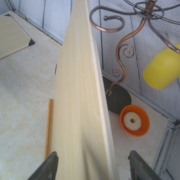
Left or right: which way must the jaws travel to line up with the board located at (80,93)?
Left.
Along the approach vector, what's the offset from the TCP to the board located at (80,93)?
73 mm.
